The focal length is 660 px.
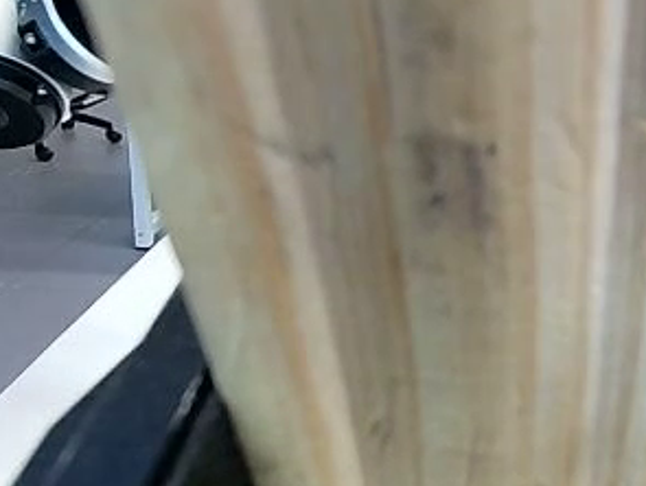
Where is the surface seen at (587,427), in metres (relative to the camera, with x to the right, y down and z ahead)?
(0.023, 0.016, 0.056)

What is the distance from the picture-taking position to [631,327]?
0.051 m

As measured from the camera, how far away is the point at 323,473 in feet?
0.214

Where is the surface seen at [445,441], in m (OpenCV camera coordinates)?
(0.011, 0.018, 0.060)

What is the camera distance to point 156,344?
7.1 centimetres

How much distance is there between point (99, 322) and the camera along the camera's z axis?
422mm

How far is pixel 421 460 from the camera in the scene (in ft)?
0.202

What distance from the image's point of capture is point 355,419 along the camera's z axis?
0.061 metres

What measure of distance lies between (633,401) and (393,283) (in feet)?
0.077

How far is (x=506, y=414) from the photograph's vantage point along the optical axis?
0.057m

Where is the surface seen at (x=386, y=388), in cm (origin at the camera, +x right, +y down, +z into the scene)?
(0.6, 1.2, 5.8)

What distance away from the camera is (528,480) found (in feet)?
0.198

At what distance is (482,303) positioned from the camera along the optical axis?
53 millimetres
